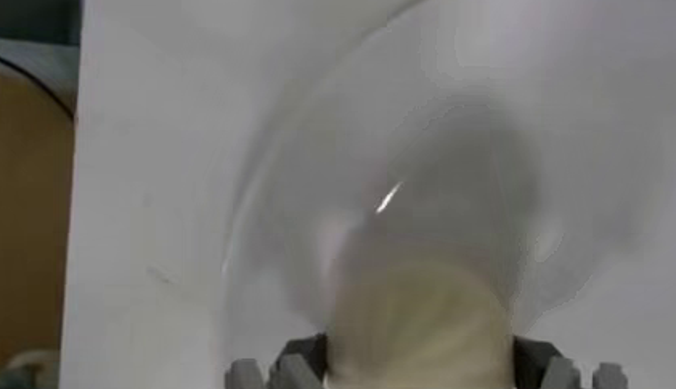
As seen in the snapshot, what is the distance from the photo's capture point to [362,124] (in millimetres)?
222

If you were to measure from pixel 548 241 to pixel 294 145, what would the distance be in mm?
117

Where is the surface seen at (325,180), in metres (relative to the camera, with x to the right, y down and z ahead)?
(-0.005, -0.005, 0.226)

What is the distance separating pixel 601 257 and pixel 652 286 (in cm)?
2.7

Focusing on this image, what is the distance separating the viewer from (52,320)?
100.5cm

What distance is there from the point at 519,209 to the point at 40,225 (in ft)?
3.221

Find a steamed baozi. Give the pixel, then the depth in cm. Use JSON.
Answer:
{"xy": [416, 327], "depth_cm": 21.4}

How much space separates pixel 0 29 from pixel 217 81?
0.743m

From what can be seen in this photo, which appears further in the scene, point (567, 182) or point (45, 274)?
point (45, 274)

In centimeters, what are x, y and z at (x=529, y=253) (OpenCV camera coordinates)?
(8.5, 2.6, 22.8)

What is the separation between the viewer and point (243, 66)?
247 millimetres

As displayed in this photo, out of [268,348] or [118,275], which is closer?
[268,348]

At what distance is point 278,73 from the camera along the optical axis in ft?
0.805

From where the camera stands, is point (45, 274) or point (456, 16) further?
point (45, 274)

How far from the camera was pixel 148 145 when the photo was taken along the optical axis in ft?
0.829

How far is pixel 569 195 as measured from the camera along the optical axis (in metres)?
0.224

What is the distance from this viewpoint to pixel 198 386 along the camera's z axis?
24.9 cm

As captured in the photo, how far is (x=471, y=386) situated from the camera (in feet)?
0.662
